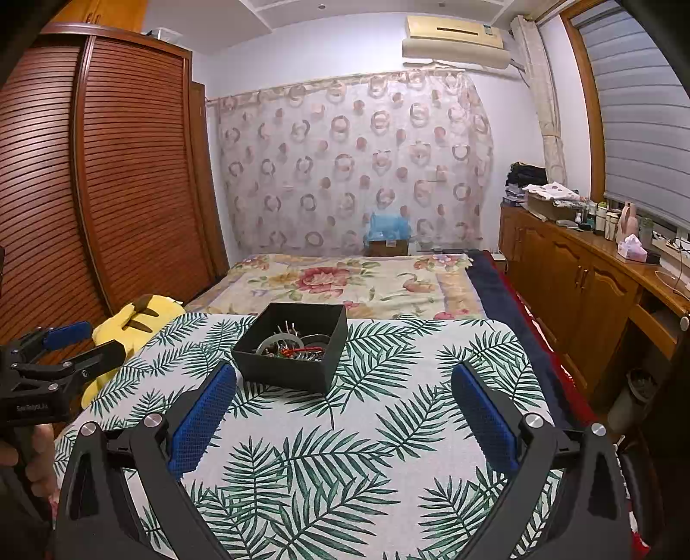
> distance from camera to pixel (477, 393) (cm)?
That's 8.4 centimetres.
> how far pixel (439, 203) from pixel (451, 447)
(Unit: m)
About 2.049 metres, straight-line.
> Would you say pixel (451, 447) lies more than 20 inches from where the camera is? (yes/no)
No
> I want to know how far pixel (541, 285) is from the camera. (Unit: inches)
Approximately 53.6 inches.
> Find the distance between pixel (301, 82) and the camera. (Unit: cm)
I'd estimate 166.2 centimetres.
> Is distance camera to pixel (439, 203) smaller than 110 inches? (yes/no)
Yes
